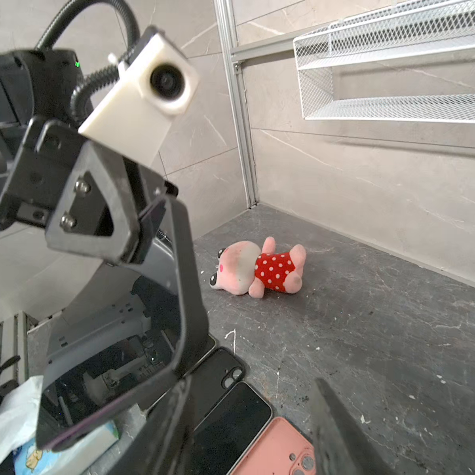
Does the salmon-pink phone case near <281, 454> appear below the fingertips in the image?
Yes
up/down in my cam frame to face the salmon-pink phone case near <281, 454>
Down
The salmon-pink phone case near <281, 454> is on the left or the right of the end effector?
Right
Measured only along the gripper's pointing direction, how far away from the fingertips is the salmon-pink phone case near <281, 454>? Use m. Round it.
0.12 m
